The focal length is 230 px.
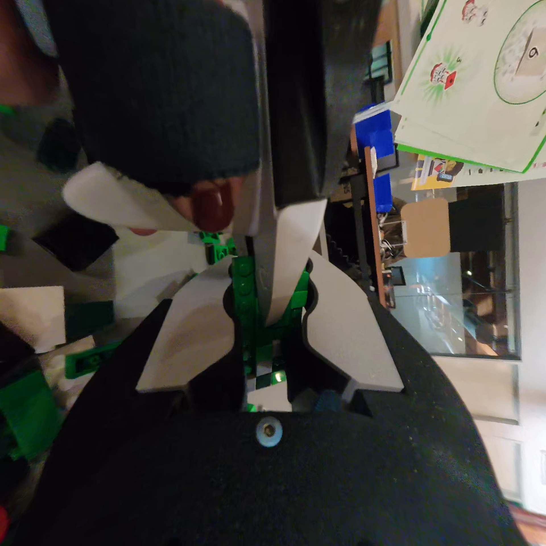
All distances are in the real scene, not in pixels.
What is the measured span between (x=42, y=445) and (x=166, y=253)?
8.6cm

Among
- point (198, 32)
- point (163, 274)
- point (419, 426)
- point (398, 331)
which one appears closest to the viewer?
point (198, 32)

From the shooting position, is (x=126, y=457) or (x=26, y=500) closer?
(x=126, y=457)

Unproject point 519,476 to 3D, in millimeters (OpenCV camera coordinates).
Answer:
(3545, 2928, 3292)

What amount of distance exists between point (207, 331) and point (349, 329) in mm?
49

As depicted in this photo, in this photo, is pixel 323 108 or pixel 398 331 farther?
pixel 398 331

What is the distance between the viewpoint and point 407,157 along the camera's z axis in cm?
323.1

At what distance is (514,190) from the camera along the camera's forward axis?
2.788 meters

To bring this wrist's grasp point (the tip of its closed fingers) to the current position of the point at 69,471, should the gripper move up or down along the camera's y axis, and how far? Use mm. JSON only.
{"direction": "down", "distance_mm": 50}

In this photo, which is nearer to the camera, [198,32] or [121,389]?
[198,32]

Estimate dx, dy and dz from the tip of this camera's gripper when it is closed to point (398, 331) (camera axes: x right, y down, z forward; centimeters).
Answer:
(4.4, 2.9, -6.5)

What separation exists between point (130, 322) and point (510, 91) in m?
0.420

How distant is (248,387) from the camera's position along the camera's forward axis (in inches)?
4.15

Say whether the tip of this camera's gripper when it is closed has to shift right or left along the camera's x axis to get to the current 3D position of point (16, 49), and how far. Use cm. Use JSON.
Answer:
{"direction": "left", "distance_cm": 5.0}

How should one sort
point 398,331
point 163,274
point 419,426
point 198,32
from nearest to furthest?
point 198,32 < point 419,426 < point 398,331 < point 163,274

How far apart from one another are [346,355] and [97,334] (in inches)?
3.84

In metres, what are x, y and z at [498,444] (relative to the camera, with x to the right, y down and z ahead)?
(3.281, 2.490, 3.335)

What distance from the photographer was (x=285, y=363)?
0.110 metres

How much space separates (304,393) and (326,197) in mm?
69

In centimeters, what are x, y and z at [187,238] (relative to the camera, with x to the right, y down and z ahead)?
(-5.3, -2.2, 14.3)

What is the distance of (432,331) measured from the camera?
3457 mm

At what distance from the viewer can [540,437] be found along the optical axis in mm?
3108

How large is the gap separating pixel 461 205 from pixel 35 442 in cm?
167.6

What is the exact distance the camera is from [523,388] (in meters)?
3.090

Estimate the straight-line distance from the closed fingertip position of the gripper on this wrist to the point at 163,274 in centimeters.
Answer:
6.2

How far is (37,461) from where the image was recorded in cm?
7.2

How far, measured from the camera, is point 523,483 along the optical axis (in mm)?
3273
